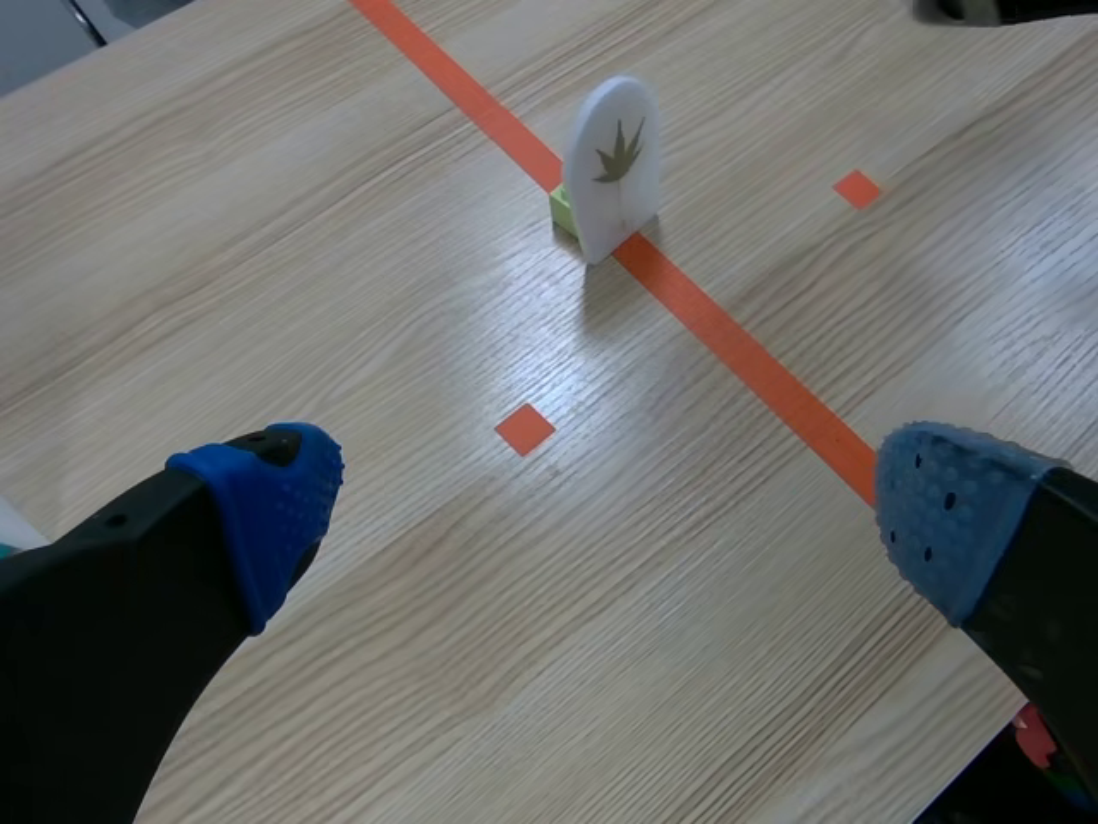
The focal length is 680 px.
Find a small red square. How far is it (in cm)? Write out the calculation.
Position in the image: (524, 428)
Edge pixels: (510, 445), (539, 416)
Apparent size = √((539 − 510)² + (445 − 416)²) = 41 px
Actual size ≈ 1.9 cm
Depth = focal length × actual size / apparent size = 680 × 1.9 / 41 = 31.5 cm
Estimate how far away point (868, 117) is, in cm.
37.0
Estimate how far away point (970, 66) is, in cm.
38.0
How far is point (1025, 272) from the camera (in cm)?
32.3
